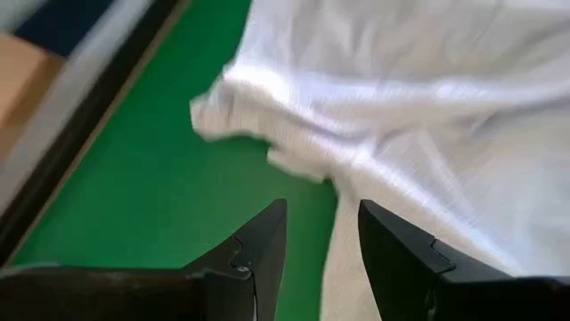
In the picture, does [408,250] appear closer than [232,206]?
Yes

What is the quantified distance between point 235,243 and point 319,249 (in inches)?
8.49

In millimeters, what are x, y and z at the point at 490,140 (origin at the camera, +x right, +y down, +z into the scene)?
(180, -21, 253)

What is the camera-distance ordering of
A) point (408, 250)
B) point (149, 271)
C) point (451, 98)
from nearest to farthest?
point (149, 271) < point (408, 250) < point (451, 98)

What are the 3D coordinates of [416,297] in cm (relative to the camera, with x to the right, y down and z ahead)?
(2.9, 3.0, 6.4)

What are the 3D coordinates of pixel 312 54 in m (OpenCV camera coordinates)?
(0.025, -0.108, 0.286)

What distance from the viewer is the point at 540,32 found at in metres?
0.258

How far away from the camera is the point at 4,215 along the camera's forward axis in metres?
0.286

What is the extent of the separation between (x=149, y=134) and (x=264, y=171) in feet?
0.425

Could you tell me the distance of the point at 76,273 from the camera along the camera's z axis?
36mm

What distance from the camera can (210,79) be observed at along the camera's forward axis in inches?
12.06

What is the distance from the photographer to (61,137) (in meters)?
0.294

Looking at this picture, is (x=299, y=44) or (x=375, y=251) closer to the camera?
(x=375, y=251)

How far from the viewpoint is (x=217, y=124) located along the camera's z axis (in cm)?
28.4

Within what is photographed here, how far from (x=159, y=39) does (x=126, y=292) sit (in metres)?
0.343

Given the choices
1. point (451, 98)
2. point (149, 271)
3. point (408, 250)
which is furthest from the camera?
point (451, 98)

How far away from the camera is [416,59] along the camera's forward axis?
0.864 feet

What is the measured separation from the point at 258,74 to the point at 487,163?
0.219 meters

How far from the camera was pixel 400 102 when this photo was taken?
0.239 metres

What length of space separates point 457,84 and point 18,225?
1.444ft

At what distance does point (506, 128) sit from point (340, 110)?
0.150 meters

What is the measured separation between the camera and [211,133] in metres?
0.291

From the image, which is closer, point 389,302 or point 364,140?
point 389,302
